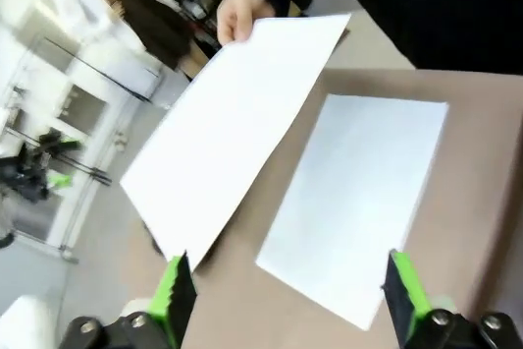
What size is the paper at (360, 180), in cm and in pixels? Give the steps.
Physical size ≈ 29.6 cm
Edges: (311, 299), (394, 99)
Size in pixels = √((394 − 311)² + (299 − 99)²) = 217 px
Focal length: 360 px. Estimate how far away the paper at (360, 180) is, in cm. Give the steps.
Depth = focal length × physical size / size in pixels = 360 × 29.6 / 217 = 49.1 cm
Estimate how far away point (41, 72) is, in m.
3.18
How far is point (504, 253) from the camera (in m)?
0.29
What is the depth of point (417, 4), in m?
0.47
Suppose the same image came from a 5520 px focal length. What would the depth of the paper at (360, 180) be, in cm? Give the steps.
Depth = focal length × physical size / size in pixels = 5520 × 29.6 / 217 = 753.0 cm
